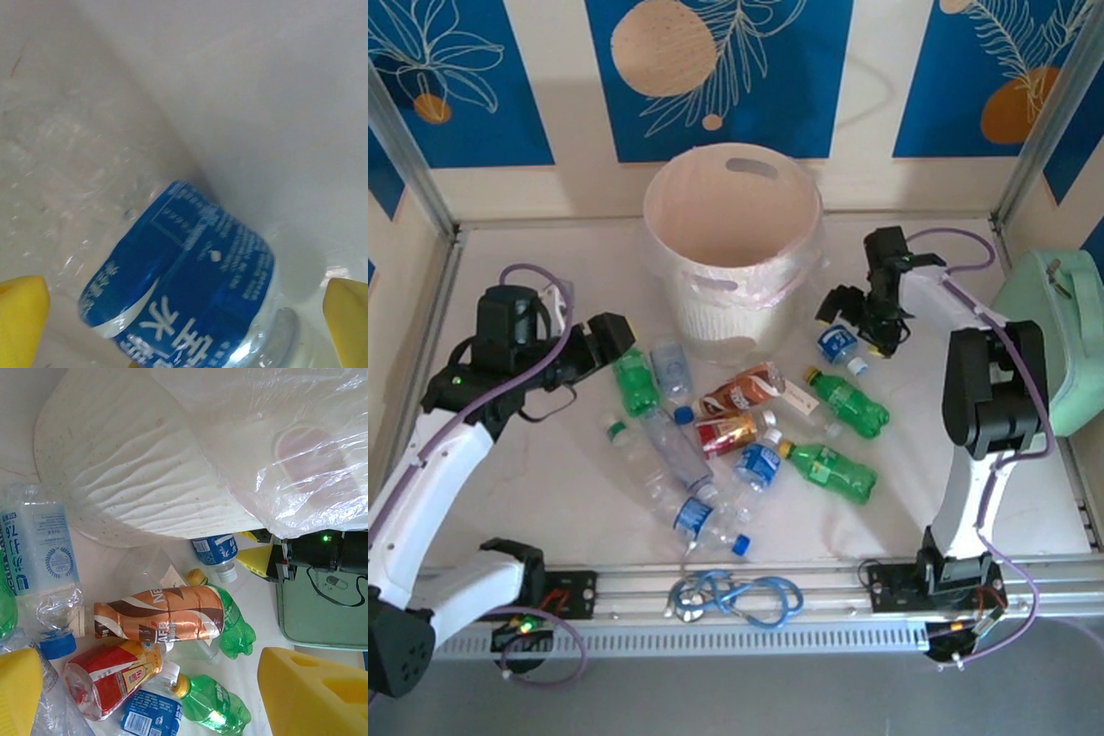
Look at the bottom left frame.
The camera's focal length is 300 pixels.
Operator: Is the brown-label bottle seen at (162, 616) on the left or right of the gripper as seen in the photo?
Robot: right
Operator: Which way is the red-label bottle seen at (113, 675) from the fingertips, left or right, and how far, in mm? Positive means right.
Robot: -32
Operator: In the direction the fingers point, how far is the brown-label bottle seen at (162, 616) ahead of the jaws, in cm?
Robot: 17.8
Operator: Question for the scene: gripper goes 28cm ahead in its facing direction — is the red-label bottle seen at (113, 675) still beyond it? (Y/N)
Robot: N
